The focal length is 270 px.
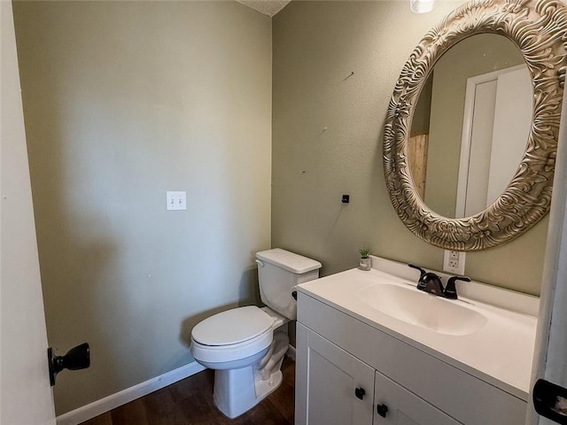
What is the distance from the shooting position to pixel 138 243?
151 cm

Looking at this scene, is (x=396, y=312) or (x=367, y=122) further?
(x=367, y=122)

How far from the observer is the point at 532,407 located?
0.41 meters

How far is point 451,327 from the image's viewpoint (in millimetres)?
1019

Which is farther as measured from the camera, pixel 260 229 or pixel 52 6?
pixel 260 229

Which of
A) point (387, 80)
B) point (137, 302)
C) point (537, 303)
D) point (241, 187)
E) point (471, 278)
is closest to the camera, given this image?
point (537, 303)

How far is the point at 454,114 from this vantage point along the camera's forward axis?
109cm

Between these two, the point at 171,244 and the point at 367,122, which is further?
the point at 171,244

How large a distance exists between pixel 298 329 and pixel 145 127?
1.33m

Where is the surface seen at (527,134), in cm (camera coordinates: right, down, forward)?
(82, -26, 90)

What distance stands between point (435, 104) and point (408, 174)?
0.31 metres

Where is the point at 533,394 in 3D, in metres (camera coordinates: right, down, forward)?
(0.38, 0.27, 0.40)

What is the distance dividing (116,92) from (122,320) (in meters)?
1.24

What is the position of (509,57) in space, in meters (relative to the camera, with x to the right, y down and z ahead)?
(0.80, -0.54, 0.94)

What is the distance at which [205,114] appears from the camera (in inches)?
66.1

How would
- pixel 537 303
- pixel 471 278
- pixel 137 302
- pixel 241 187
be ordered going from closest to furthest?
pixel 537 303, pixel 471 278, pixel 137 302, pixel 241 187

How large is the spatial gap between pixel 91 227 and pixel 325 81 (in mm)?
1512

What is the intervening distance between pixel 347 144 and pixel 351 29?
60cm

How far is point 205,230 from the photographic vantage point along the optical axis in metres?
1.75

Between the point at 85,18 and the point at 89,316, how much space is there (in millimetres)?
1486

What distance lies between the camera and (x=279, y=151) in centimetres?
194

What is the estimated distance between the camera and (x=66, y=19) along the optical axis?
4.06 feet

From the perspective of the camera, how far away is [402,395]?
0.81m
